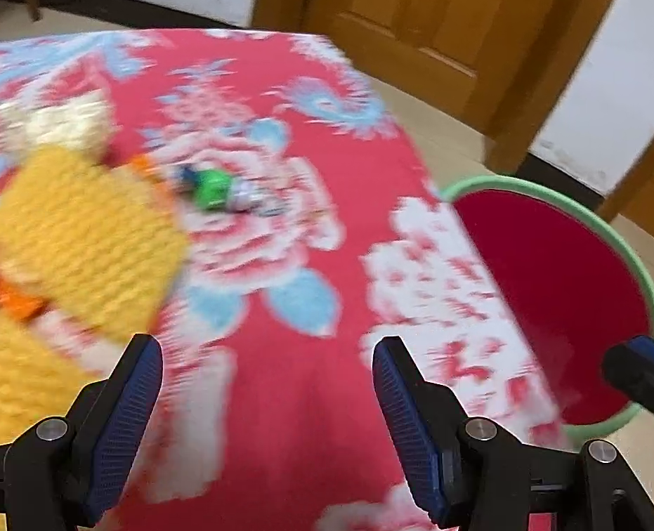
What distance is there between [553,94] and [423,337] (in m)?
1.211

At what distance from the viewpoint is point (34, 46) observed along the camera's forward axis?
27.4 centimetres

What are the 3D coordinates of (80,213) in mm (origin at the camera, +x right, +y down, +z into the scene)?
(-101, -20, 157)

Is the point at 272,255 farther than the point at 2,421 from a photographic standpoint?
Yes

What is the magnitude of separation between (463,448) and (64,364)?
0.134 m

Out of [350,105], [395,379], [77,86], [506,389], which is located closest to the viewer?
[395,379]

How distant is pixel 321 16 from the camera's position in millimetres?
1390

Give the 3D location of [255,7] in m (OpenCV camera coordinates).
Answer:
(-0.206, -0.808, 1.174)

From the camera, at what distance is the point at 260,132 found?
276mm

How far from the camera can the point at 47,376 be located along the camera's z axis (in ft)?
0.425

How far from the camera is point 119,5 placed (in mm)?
1266

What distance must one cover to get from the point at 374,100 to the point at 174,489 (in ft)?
1.020

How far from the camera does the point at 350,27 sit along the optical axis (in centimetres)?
138.8

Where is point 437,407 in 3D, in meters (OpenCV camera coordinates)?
(0.025, 0.031, 0.090)

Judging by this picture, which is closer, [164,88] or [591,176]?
[164,88]

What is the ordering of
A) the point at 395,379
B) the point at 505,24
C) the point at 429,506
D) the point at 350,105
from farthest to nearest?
the point at 505,24
the point at 350,105
the point at 395,379
the point at 429,506

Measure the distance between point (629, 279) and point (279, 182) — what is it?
340 millimetres

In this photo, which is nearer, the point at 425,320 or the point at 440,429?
the point at 440,429

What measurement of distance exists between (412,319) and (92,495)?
18.2 cm

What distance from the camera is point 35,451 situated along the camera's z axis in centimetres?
6.1

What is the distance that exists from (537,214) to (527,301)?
0.382ft

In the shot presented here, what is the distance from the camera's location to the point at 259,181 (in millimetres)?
249

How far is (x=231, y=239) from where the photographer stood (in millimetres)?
219
